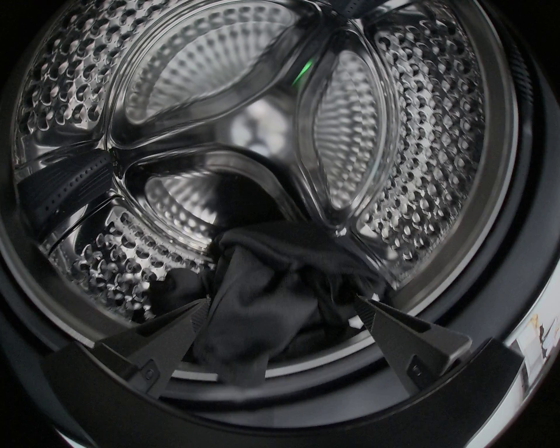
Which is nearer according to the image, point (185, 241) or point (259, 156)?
point (259, 156)

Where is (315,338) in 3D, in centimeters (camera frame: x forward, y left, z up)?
(9.4, -2.7, -8.5)

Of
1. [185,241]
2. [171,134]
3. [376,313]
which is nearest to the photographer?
[376,313]

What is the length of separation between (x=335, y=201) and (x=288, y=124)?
6.66 inches

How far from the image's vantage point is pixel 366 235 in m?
0.283

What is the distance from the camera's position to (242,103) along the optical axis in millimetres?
153

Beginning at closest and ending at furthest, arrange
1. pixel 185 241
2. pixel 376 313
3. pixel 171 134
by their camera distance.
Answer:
pixel 376 313
pixel 171 134
pixel 185 241

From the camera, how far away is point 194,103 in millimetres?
145

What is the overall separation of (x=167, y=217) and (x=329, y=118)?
31.1 centimetres

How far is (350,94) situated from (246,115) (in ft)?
0.568

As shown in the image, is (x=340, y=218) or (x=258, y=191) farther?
(x=340, y=218)

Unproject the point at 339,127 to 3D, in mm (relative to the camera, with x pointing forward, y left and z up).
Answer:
(207, -96, 152)

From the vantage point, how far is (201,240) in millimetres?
278

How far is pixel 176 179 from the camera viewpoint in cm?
19.9

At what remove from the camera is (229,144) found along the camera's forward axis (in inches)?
7.08

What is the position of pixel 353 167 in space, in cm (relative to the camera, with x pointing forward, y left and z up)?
(25.3, -13.5, 10.4)

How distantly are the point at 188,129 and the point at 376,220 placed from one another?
350 mm

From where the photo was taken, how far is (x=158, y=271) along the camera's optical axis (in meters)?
0.189

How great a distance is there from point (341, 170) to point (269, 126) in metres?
0.147

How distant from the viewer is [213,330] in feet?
0.264

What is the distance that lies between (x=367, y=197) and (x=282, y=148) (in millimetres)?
202

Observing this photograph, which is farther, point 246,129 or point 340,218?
point 340,218

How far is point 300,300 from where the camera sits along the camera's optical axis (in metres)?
0.092
